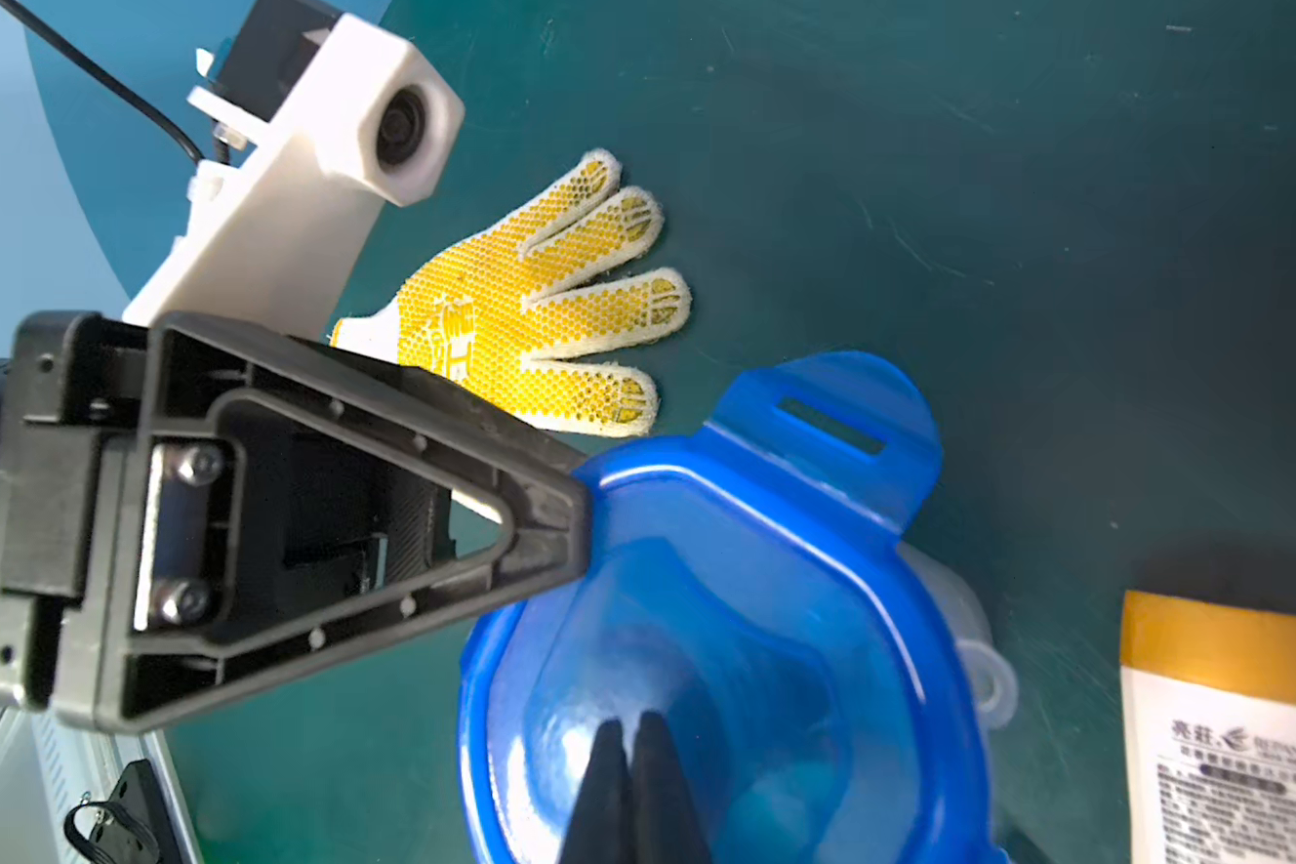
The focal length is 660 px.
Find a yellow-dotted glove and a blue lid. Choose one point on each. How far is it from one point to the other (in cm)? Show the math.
Yellow-dotted glove: pixel (489, 318), depth ≈ 34.1 cm
Blue lid: pixel (749, 615), depth ≈ 9.8 cm
Offset in the image plane ≈ 10.8 cm
Depth offset = 34.1 - 9.8 = 24.3 cm
Distance = √(offset in the image plane² + depth offset²) = √(10.8² + 24.3²) = 26.6 cm
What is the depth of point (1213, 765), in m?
0.15
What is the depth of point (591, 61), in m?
0.35
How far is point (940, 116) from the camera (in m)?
0.24
